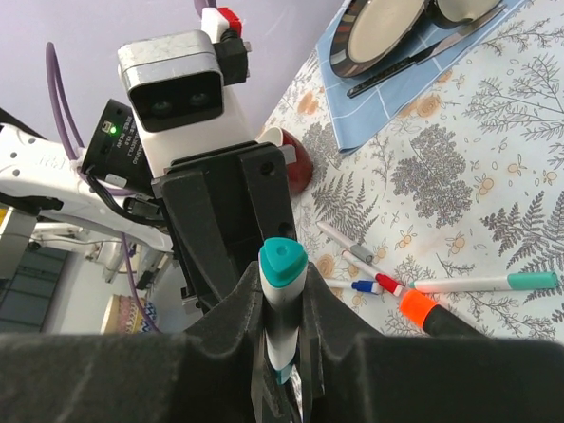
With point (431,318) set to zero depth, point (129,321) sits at 61.1 cm.
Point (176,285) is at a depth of 98.0 cm.
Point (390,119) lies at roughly 48.6 cm from the camera.
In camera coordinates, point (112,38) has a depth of 73.0 cm.
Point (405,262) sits 38.4 cm from the camera.
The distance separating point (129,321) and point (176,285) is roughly 14.0 cm.
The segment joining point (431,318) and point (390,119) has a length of 27.2 cm.
